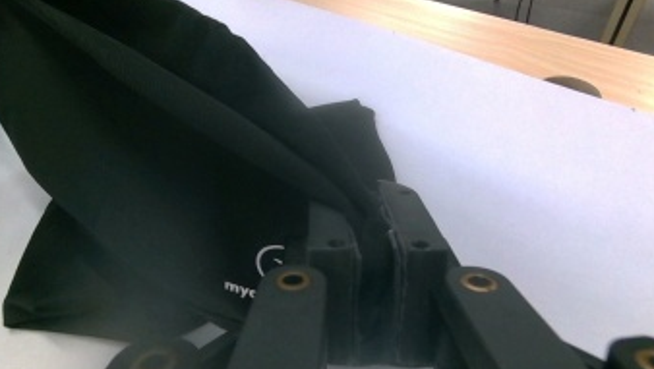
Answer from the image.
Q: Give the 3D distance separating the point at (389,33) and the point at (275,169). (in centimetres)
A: 30.3 centimetres
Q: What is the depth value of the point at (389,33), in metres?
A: 0.385 metres
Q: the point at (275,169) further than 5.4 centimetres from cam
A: yes
